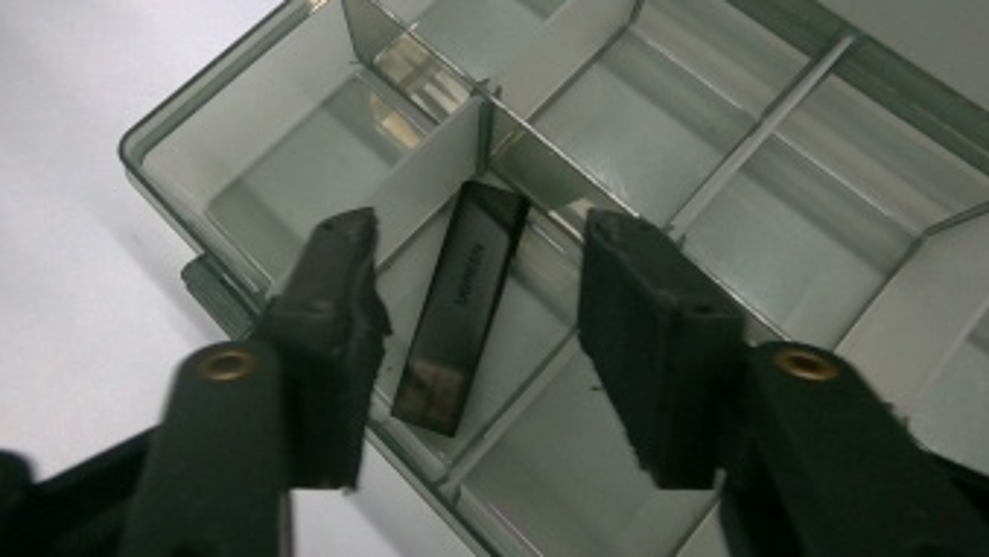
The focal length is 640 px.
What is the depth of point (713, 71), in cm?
17.7
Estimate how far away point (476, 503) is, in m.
0.144
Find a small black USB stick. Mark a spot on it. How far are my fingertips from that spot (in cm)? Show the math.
Where the fingertips would meet: at (477, 260), depth ~ 11.2 cm
Small black USB stick: at (468, 304), depth ~ 15.0 cm
Ahead = object depth - fingertip depth = 15.0 - 11.2 = 3.8 cm
Right of the fingertips ~ 0.1 cm
Down from the fingertips ~ 1.3 cm
Straight-line distance = sqrt(ahead**2 + right**2 + down**2) = sqrt(3.8**2 + 0.1**2 + 1.3**2) = 4.0 cm
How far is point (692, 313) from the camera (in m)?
0.070
